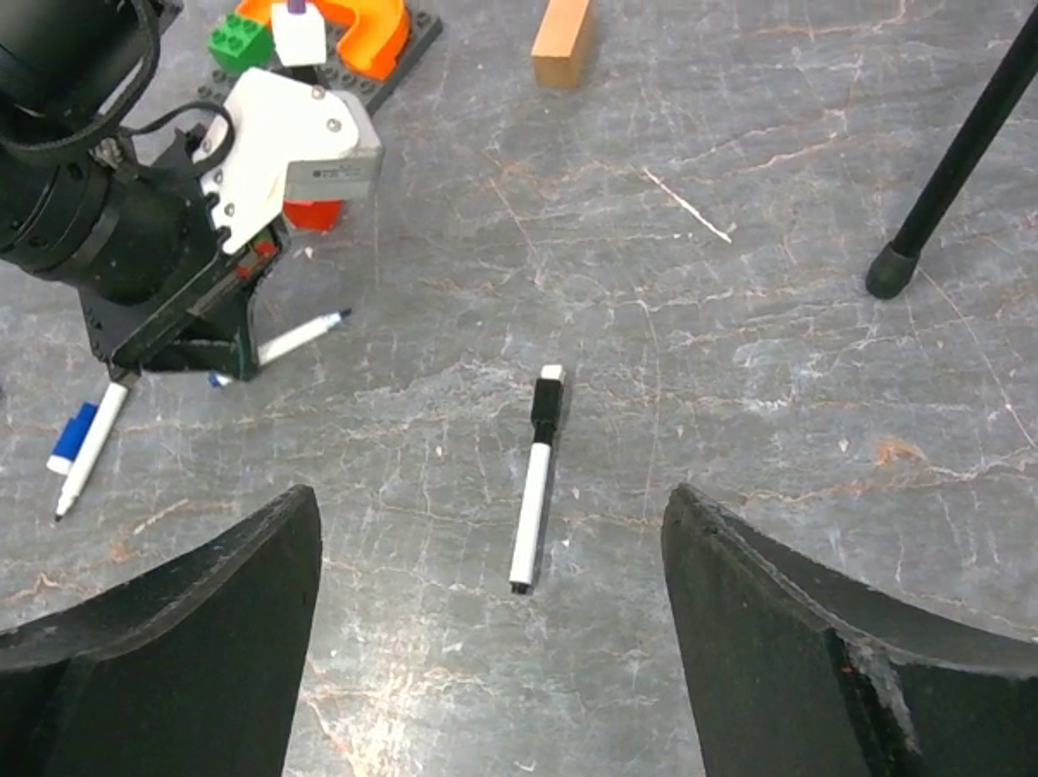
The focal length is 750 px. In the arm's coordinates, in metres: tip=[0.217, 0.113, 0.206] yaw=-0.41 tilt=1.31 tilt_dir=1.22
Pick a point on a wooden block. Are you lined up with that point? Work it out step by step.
Wooden block: at (566, 61)
Spot straight below the gripper: (591, 633)
Gap right in the image ~ 0.005 m (as if seen from straight overhead; perspective puts the point's pixel left of the landing spot)
Gap up in the image ~ 0.319 m
Image right, in the arm's axes = (cos(yaw), sin(yaw)) = (cos(-0.41), sin(-0.41)) = (0.917, -0.399)
Image up, in the arm's axes = (-sin(yaw), cos(yaw)) = (0.399, 0.917)
Move = gap right * image right + gap up * image up = 0.005 * (0.917, -0.399) + 0.319 * (0.399, 0.917) = (0.132, 0.291) m
Goal = tip + move = (0.217, 0.113) + (0.132, 0.291) = (0.349, 0.404) m
Length of the move = sqrt(0.132**2 + 0.291**2) = 0.320 m
Lined up (within 0.02 m)? 0.320 >= 0.02, so no
